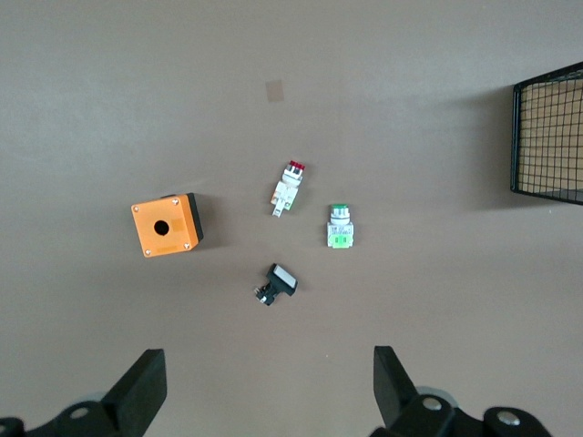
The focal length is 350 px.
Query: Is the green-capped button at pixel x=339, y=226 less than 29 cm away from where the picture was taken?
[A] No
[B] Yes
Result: A
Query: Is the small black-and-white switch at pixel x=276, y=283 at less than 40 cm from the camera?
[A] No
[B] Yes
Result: A
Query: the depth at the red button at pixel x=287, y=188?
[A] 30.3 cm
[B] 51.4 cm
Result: B
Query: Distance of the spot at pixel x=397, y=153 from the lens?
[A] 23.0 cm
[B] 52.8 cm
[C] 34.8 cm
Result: B
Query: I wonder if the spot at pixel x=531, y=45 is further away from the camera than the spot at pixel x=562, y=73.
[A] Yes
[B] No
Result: A
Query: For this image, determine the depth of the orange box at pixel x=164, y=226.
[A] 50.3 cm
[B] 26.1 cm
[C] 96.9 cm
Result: A
